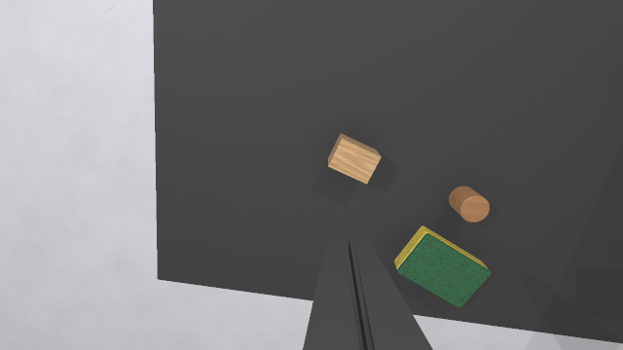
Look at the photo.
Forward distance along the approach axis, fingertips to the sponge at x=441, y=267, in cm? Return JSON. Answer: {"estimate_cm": 18.0}
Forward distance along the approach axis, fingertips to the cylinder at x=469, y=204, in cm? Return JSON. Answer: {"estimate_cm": 19.1}
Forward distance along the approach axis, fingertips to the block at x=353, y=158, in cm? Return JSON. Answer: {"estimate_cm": 20.9}
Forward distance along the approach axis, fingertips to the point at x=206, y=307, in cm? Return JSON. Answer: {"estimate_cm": 20.0}
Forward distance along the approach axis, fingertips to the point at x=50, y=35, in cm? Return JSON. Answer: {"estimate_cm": 29.7}
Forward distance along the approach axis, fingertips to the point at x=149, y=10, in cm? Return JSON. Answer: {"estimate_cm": 29.7}
